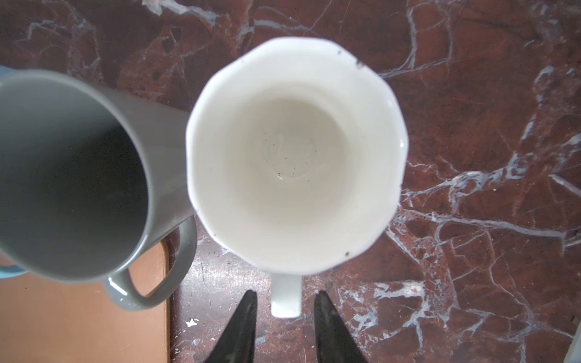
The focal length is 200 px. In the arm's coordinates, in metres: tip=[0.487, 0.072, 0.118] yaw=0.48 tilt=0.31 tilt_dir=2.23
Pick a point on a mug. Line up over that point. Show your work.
Mug: pixel (61, 187)
Going straight down, the gripper lands at: (281, 292)
Error right in the picture ≈ -0.117 m
Error up in the picture ≈ 0.045 m
Picture right, in the arm's axes = (cos(yaw), sin(yaw)) = (cos(0.48), sin(0.48)) = (0.887, 0.462)
Picture up, in the arm's axes = (-sin(yaw), cos(yaw)) = (-0.462, 0.887)
Move = error right × picture right + error up × picture up = -0.117 × (0.887, 0.462) + 0.045 × (-0.462, 0.887) = (-0.125, -0.014) m
Target = tip + move = (0.487, 0.072) + (-0.125, -0.014) = (0.362, 0.058) m
Distance to move = √((-0.125)² + (-0.014)²) = 0.126 m
Lined up already (within 0.02 m)? 0.126 ≥ 0.02, so no
